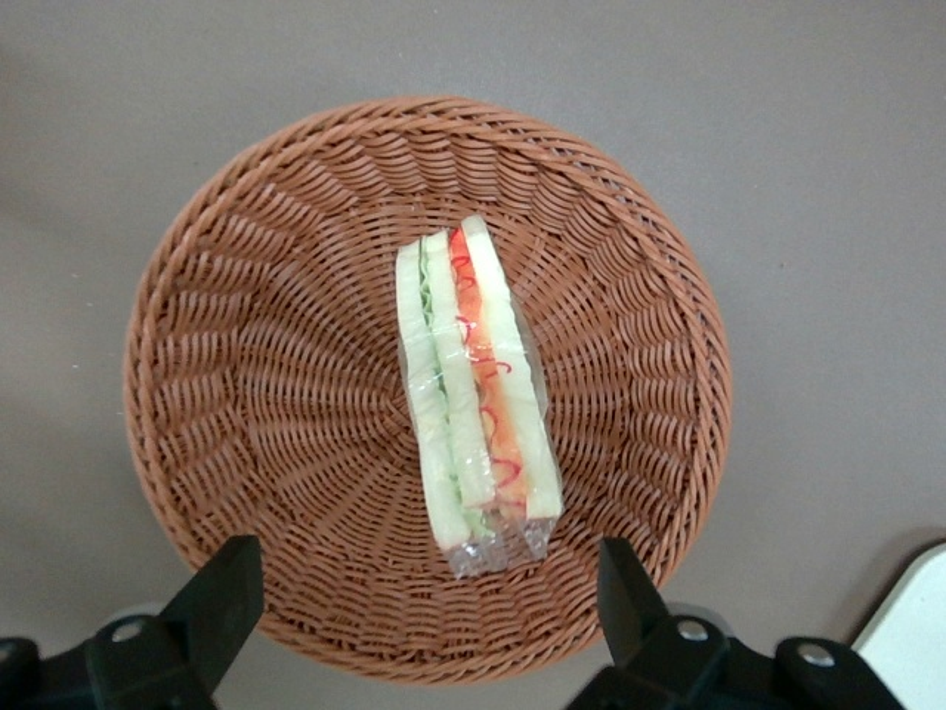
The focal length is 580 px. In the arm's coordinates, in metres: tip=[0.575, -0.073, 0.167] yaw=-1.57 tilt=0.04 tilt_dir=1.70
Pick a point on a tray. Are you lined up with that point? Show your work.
Tray: at (920, 629)
Spot straight below the gripper: (446, 488)
Offset right in the image ≈ 0.273 m
Offset up in the image ≈ -0.142 m
Image right, in the arm's axes = (cos(yaw), sin(yaw)) = (cos(-1.57), sin(-1.57)) = (0.001, -1.000)
Image up, in the arm's axes = (-sin(yaw), cos(yaw)) = (1.000, 0.001)
Move = offset right × image right + offset up × image up = 0.273 × (0.001, -1.000) + (-0.142) × (1.000, 0.001) = (-0.142, -0.273) m
Goal = tip + move = (0.575, -0.073) + (-0.142, -0.273) = (0.433, -0.346) m
Distance to move = √((-0.142)² + (-0.273)²) = 0.308 m
Lined up (within 0.02 m)? 0.308 ≥ 0.02, so no
